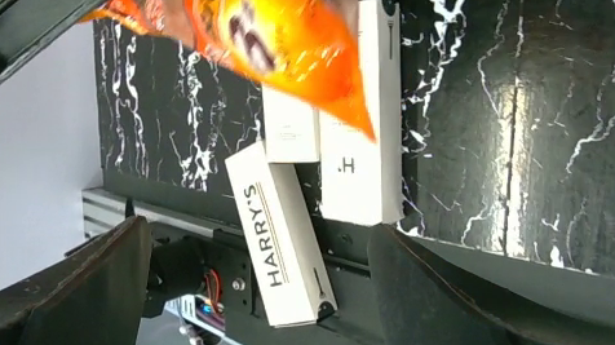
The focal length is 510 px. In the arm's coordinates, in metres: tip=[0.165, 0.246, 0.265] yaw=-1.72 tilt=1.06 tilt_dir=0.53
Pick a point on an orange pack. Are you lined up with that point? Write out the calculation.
Orange pack: at (250, 8)
Spot straight below the gripper: (558, 165)
Offset right in the image: about -0.009 m
Offset up in the image: about 0.067 m
Image right, in the arm's axes = (cos(yaw), sin(yaw)) = (cos(-1.72), sin(-1.72)) = (-0.149, -0.989)
Image up, in the arm's axes = (-sin(yaw), cos(yaw)) = (0.989, -0.149)
Move = offset right * image right + offset up * image up = -0.009 * (-0.149, -0.989) + 0.067 * (0.989, -0.149) = (0.068, -0.001) m
Target = tip + move = (0.165, 0.246) + (0.068, -0.001) = (0.233, 0.245) m
Distance to move = sqrt(0.068^2 + (-0.001)^2) = 0.068 m
Lined up (within 0.02 m)? 0.068 >= 0.02, so no
